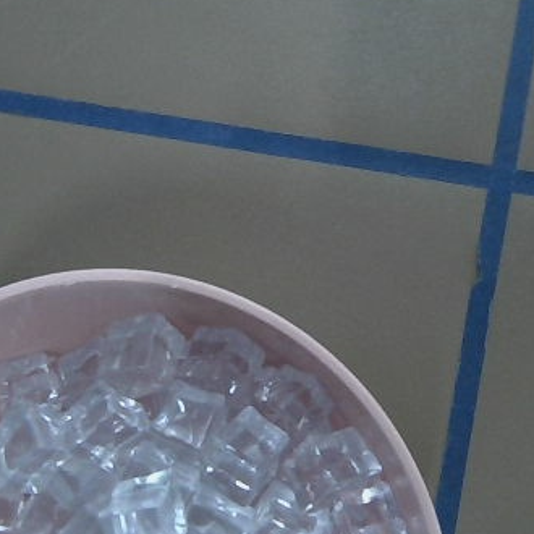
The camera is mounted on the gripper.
<question>Does the width of the ice at column 246, row 447 exceed 0.01 m?</question>
<answer>Yep</answer>
<question>How far away does the ice at column 246, row 447 sit from the point where this was shot, in m? A rough figure will do. Tell me briefly.</question>
<answer>Looks like 0.27 m.</answer>
